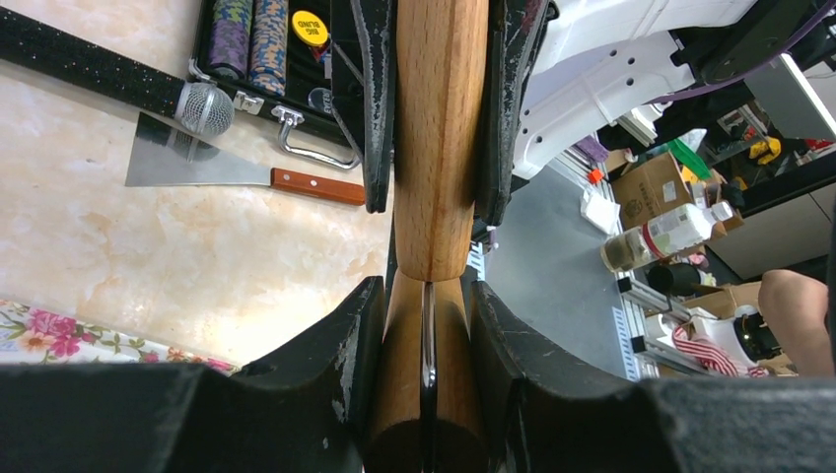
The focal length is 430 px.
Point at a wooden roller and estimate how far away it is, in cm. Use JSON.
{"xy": [443, 25], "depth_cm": 10.9}
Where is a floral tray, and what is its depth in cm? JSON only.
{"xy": [44, 339], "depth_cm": 29.1}
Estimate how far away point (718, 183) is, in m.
3.202
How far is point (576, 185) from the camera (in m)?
0.945
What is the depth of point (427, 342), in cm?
10.4
